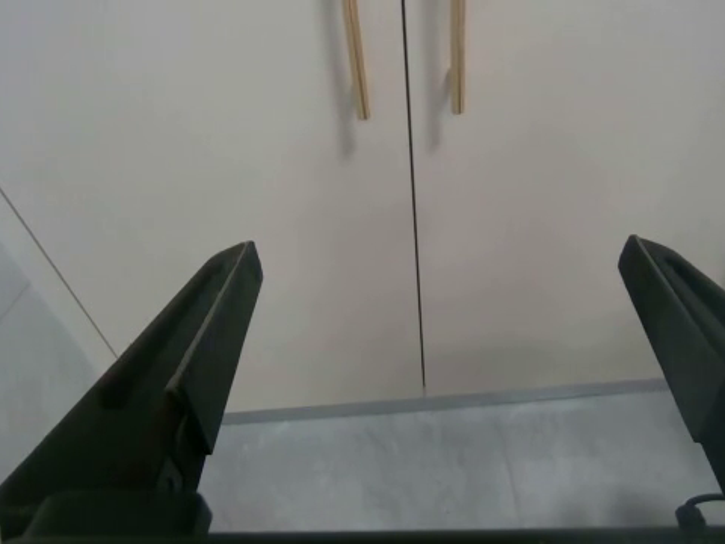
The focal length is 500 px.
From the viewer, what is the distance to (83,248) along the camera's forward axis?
0.525 m

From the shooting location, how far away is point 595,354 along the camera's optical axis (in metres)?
0.648

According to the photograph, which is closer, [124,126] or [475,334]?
[124,126]

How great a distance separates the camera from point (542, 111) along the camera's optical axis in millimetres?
428

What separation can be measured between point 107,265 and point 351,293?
0.858 ft

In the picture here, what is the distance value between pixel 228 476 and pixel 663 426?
69.4 cm

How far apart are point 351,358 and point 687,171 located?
44.8 centimetres

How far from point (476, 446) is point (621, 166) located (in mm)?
477

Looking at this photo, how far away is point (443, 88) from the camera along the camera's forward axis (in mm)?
417

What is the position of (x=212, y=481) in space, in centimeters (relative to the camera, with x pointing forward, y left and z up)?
(74.5, 22.5, -31.6)

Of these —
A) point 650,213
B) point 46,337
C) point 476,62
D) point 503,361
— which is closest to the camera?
point 476,62

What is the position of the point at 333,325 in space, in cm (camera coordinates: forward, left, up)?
(60.6, 3.5, -6.7)

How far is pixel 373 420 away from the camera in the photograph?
2.608 feet

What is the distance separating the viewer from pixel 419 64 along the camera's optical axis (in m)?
0.405

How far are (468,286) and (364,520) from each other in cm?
37.4

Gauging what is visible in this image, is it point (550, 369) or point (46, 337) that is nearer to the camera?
point (46, 337)

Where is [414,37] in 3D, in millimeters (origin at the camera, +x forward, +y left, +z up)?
(390, -42, 189)

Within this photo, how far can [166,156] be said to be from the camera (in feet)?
1.506

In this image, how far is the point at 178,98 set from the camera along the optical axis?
0.425 m

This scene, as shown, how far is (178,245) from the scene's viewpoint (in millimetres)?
524

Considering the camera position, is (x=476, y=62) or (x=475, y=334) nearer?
(x=476, y=62)

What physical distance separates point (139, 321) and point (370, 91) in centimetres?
38.3

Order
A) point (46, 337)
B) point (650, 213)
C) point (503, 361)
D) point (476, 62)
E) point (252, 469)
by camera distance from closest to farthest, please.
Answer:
point (476, 62) < point (650, 213) < point (46, 337) < point (503, 361) < point (252, 469)
